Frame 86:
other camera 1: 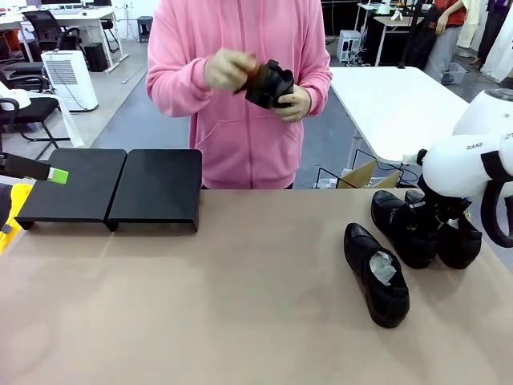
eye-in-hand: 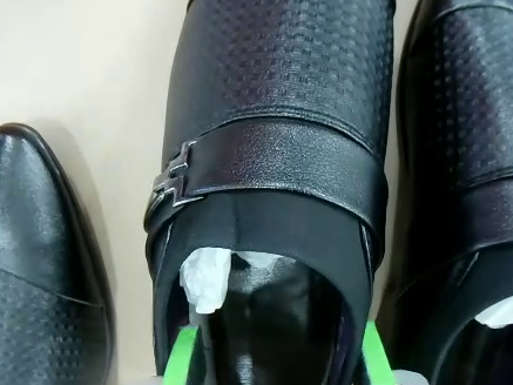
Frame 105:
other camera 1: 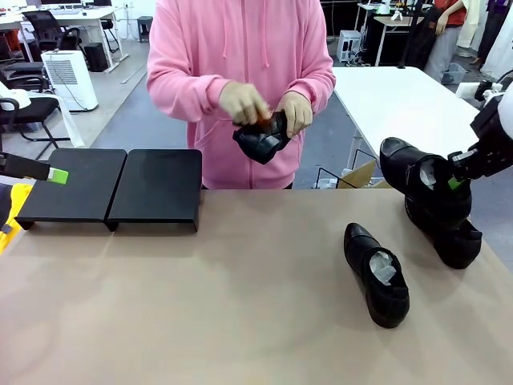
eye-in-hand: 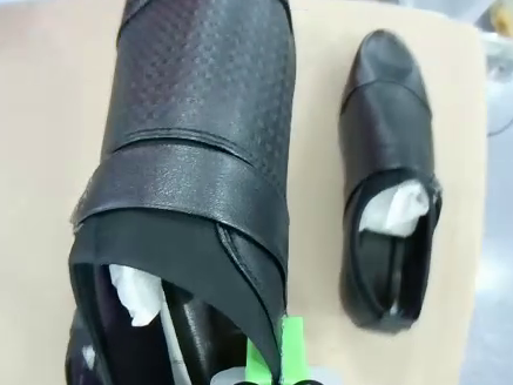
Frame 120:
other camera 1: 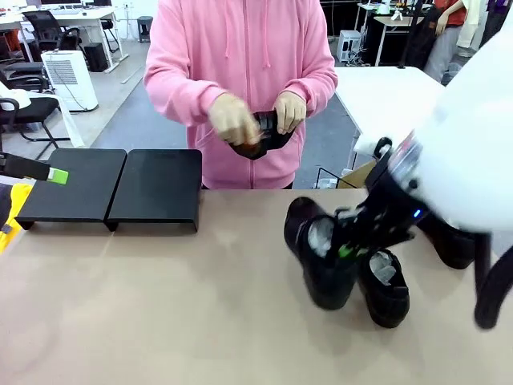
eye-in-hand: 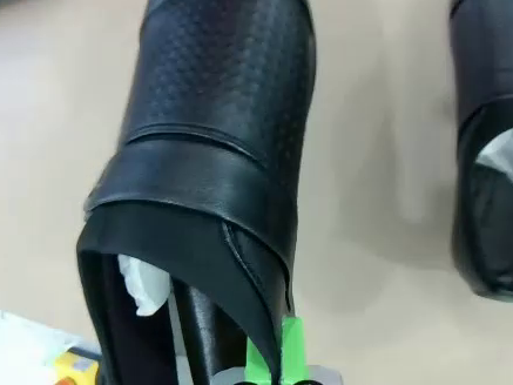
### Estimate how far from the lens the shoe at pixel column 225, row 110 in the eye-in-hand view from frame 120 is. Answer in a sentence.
The distance between the lens and the shoe at pixel column 225, row 110 in the eye-in-hand view from frame 120 is 11.9cm.

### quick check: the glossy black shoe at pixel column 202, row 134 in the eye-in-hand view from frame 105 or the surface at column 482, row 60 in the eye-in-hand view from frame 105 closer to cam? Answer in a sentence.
In the comparison between the glossy black shoe at pixel column 202, row 134 in the eye-in-hand view from frame 105 and the surface at column 482, row 60 in the eye-in-hand view from frame 105, the closer to the camera is the glossy black shoe at pixel column 202, row 134 in the eye-in-hand view from frame 105.

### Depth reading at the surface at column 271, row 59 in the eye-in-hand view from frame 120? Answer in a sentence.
The camera's distance to the surface at column 271, row 59 in the eye-in-hand view from frame 120 comes out to 13.0cm.

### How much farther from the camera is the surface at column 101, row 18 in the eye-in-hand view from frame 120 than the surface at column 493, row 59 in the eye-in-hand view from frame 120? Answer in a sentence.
The front-to-back separation from the surface at column 493, row 59 in the eye-in-hand view from frame 120 back to the surface at column 101, row 18 in the eye-in-hand view from frame 120 is 15.1cm.

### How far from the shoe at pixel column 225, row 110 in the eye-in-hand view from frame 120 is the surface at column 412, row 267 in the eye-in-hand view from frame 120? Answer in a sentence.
The distance separating the surface at column 412, row 267 in the eye-in-hand view from frame 120 and the shoe at pixel column 225, row 110 in the eye-in-hand view from frame 120 is roughly 25.5cm.

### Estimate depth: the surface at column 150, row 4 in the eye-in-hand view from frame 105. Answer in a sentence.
Seen from the camera, the surface at column 150, row 4 in the eye-in-hand view from frame 105 lies at a depth of 13.9cm.

